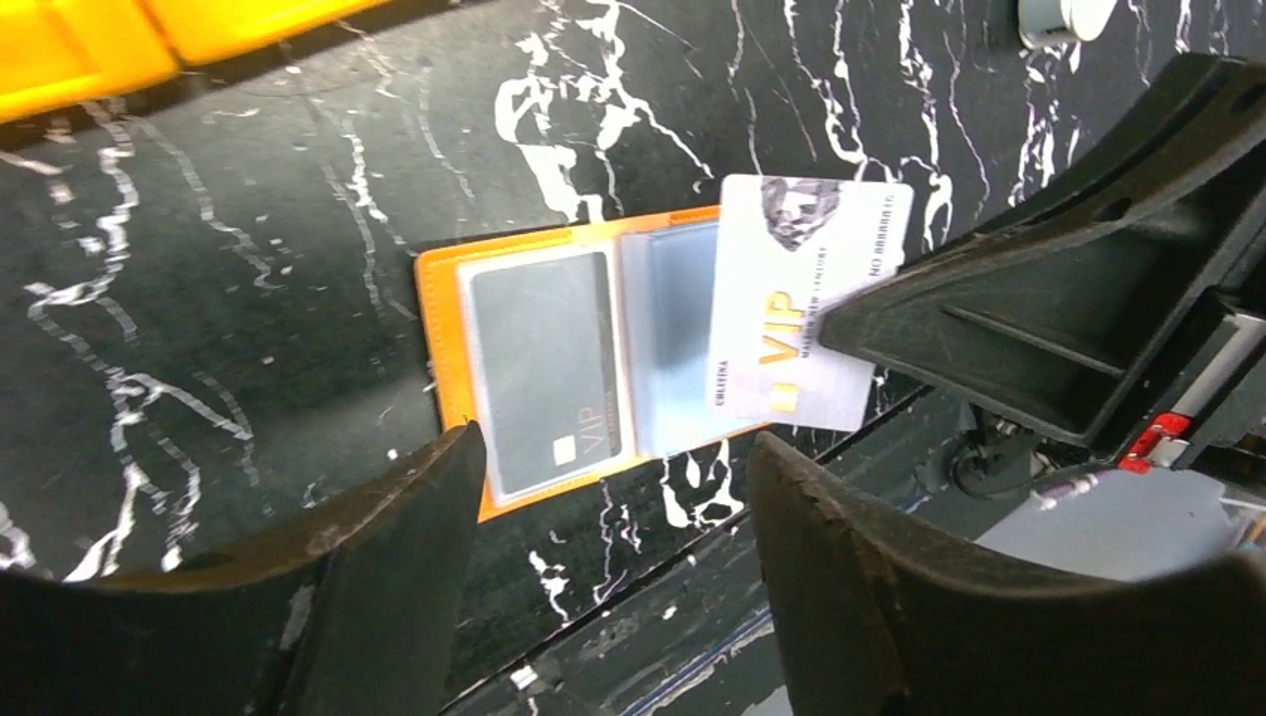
Looking at this picture, how long is the silver-grey credit card at (538, 305), in centimetres? Just the number. 8.5
narrower than 8.8 centimetres, the silver-grey credit card at (538, 305)? Reply YES or NO. YES
